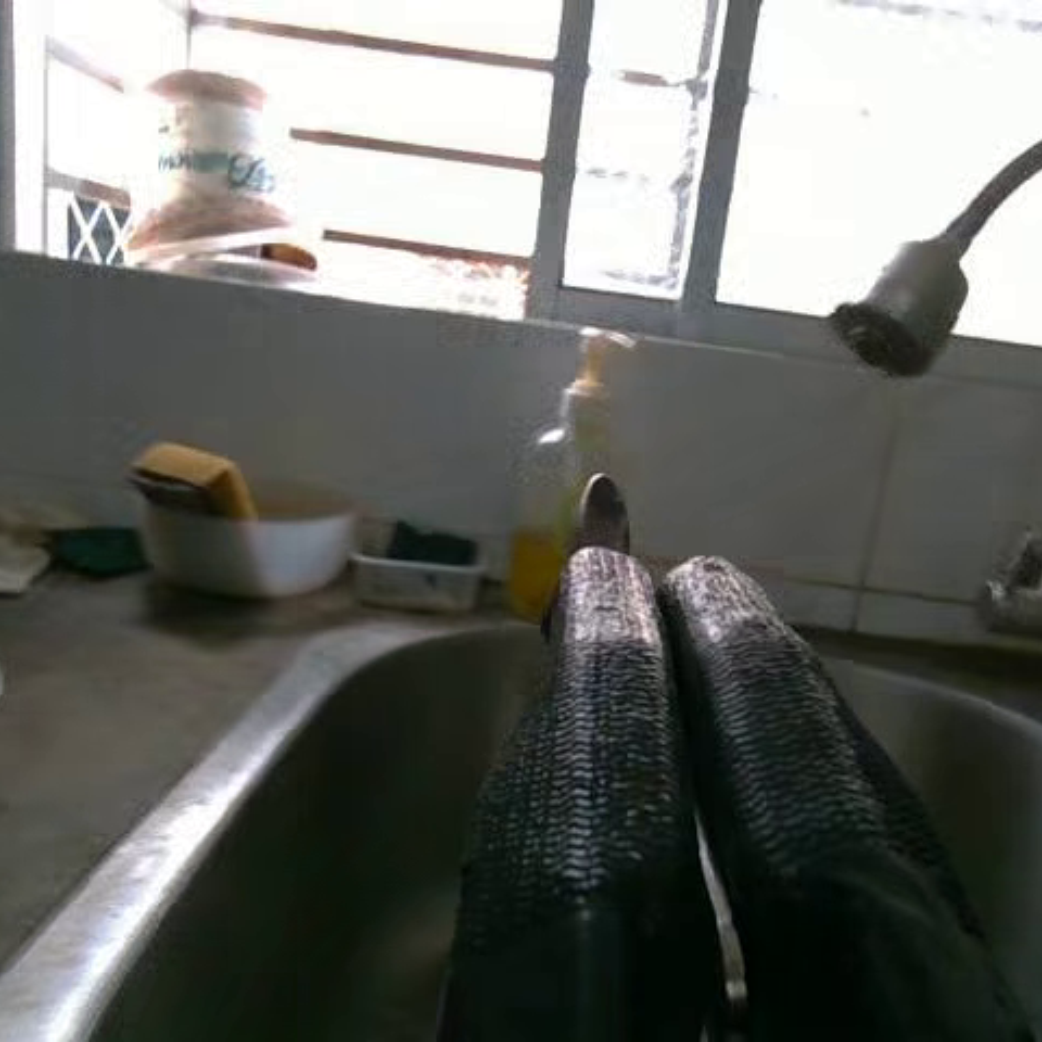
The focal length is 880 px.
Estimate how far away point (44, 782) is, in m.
0.32
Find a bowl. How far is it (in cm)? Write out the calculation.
Pixel: (287, 552)
Opposite edges: (144, 540), (354, 540)
Size in the image = 354 - 144 = 210 px
Physical size ~ 12.2 cm
Distance = focal length * physical size / size in the image = 880 * 12.2 / 210 = 51.1 cm
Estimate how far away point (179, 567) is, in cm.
51.7
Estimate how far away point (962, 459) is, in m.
0.60
